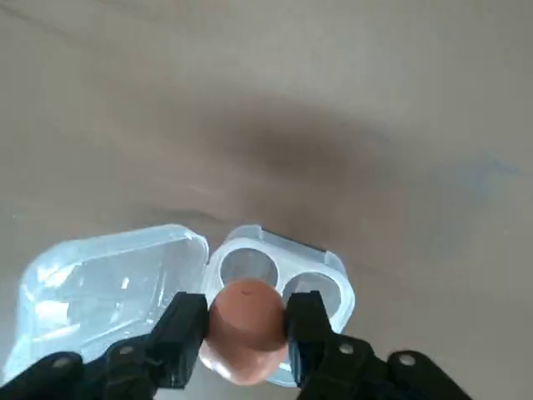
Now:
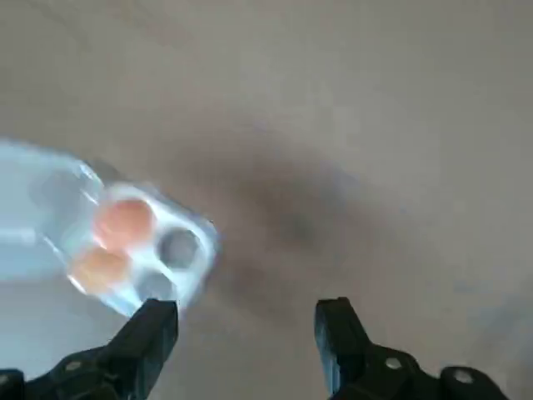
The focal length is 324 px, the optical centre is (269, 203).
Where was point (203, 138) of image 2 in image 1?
[308, 158]
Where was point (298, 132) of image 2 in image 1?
[430, 124]
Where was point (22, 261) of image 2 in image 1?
hidden
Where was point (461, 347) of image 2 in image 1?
out of view
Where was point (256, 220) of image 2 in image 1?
[388, 240]
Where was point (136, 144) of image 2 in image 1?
[226, 182]
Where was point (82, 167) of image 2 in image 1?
[185, 232]
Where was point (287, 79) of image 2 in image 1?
[408, 59]
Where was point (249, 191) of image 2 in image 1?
[375, 208]
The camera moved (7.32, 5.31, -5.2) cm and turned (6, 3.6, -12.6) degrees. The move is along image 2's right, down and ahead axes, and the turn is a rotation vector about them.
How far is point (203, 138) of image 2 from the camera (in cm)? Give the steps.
In image 1: (308, 158)
Lens distortion: small
Corrected for the turn = (308, 158) rotated by (-6, -3.6, 12.6) degrees = (292, 199)
Disparity in x = 292 - 203 = 89 px
Pixels from centre = 292 - 269 = 23 px
Depth = (focal length * move right - pixels from centre * move ahead) / disparity = (324 * 7.32 - 23 * (-5.2)) / 89 = (2371.68 - (-119.6)) / 89 = 2491.28 / 89 = 28.0 cm
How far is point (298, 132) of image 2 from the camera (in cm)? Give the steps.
In image 1: (430, 124)
Lens distortion: small
Corrected for the turn = (430, 124) rotated by (-6, -3.6, 12.6) degrees = (412, 194)
Disparity in x = 412 - 298 = 114 px
Pixels from centre = 412 - 269 = 143 px
Depth = (focal length * move right - pixels from centre * move ahead) / disparity = (324 * 7.32 - 143 * (-5.2)) / 114 = (2371.68 - (-743.6)) / 114 = 3115.28 / 114 = 27.3 cm
